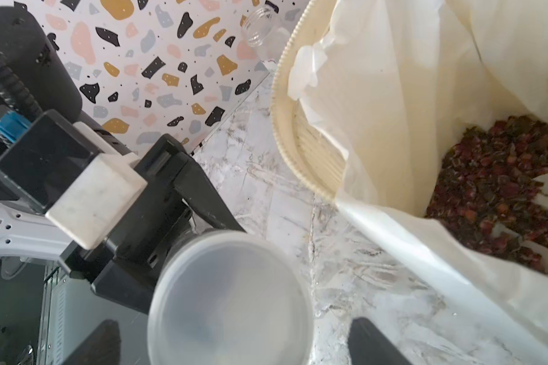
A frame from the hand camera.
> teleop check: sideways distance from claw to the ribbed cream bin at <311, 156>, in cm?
3.9cm right
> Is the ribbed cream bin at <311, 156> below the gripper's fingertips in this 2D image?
no
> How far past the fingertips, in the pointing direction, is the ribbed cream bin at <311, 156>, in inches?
3.2in
